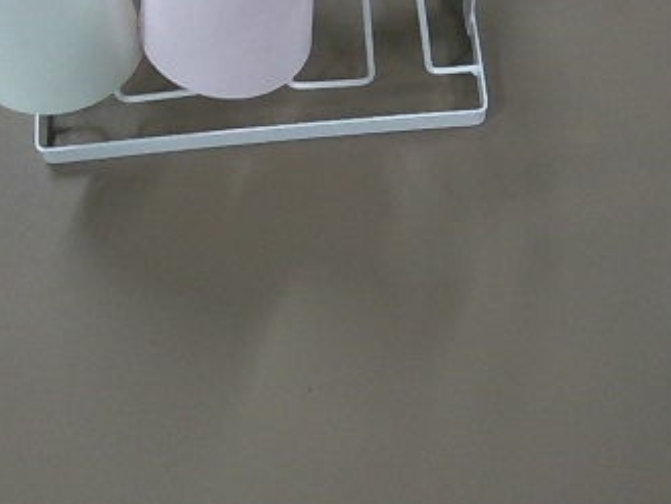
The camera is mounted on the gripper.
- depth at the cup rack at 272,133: 47.9 cm.
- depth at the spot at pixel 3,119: 49.6 cm.
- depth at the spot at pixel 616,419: 42.8 cm.
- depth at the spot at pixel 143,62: 50.1 cm.
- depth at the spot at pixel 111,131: 49.1 cm.
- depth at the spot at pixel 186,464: 43.0 cm.
